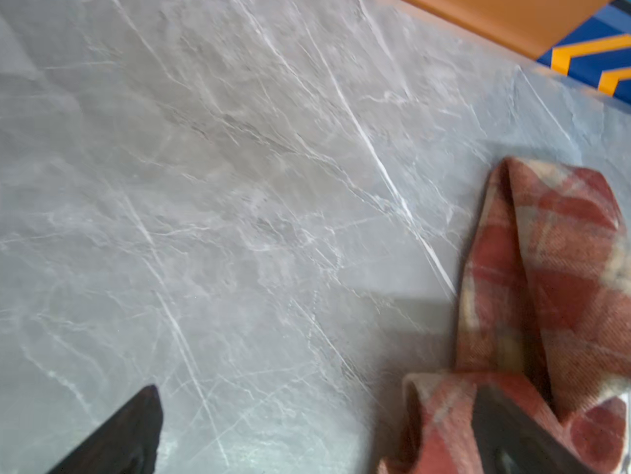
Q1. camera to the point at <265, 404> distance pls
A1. roughly 24.2 cm

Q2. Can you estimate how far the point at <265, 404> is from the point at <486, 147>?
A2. roughly 31.0 cm

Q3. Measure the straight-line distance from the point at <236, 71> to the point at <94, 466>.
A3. roughly 27.5 cm

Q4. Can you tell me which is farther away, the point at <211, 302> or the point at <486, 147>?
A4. the point at <486, 147>

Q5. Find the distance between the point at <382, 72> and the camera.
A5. roughly 32.0 cm

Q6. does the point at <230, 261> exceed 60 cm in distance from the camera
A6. nope

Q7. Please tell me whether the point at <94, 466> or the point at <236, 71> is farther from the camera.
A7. the point at <236, 71>

